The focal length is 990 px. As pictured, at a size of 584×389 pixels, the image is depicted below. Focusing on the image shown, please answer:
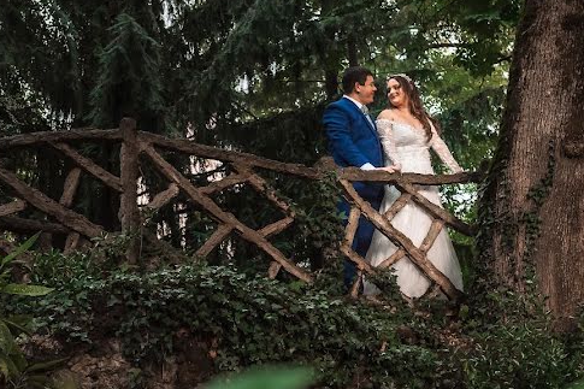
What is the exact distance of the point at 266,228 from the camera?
6.63m

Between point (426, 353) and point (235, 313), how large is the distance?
123cm

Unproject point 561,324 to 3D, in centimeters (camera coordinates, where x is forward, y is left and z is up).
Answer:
(638, -175, -84)

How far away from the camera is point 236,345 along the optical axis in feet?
17.8

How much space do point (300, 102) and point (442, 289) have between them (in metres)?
6.79

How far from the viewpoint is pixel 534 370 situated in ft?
19.0

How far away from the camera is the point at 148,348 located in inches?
206

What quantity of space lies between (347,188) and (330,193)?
16 centimetres

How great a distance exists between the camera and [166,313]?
5.33 m

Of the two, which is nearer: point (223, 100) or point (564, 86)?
point (564, 86)

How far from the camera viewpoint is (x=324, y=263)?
6.80 metres

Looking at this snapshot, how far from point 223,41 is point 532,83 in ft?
22.0

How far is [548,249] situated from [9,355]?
12.9 ft

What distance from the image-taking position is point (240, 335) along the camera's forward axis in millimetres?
5492

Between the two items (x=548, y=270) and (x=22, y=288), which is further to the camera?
(x=548, y=270)

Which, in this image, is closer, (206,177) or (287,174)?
(287,174)

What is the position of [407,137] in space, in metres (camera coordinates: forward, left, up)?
(8.14, -0.95, 0.46)

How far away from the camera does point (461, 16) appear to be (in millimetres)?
11009

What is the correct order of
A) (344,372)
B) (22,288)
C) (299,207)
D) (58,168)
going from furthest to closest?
(58,168) → (299,207) → (344,372) → (22,288)

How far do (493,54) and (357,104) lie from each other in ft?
13.1

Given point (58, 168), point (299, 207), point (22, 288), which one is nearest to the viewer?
point (22, 288)

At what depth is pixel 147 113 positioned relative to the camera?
12.4 m

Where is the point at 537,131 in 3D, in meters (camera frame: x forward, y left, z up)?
(6.66, -1.64, 0.42)
